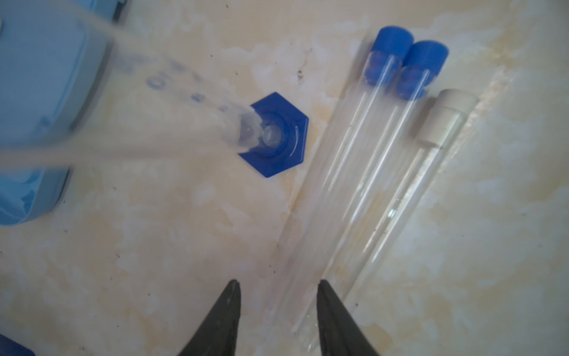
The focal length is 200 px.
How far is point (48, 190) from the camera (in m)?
0.139
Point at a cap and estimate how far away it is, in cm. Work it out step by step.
Position in the image: (427, 55)
Edges: (409, 50), (444, 60)
Apparent span = sqrt((444 - 409)^2 + (60 - 50)^2) = 36 px
Physical span: about 1.5 cm
Distance from the camera = focal length * physical span / apparent span = 200 * 1.5 / 36 = 8.3 cm
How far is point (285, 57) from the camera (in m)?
0.109
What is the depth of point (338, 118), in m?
0.107
